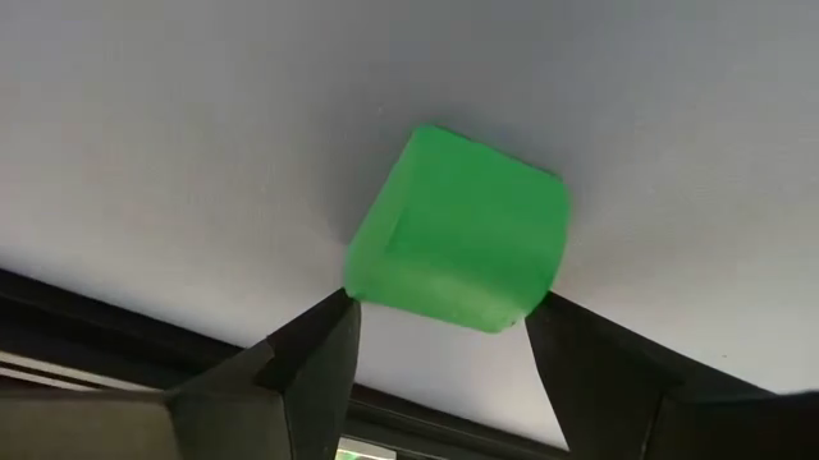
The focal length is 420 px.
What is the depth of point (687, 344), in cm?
12.5
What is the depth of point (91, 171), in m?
0.080
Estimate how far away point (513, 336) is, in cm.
12.6
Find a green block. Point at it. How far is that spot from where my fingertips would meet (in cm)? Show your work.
Where the fingertips would meet: at (451, 306), depth ≈ 11.0 cm
Green block: at (456, 249), depth ≈ 7.5 cm
Forward = object depth - fingertip depth = 7.5 - 11.0 = -3.5 cm
Right of the fingertips ≈ -0.2 cm
Down from the fingertips ≈ -1.6 cm
Distance = √(forward² + right² + down²) = √((-3.5)² + (-0.2)² + (-1.6)²) = 3.9 cm
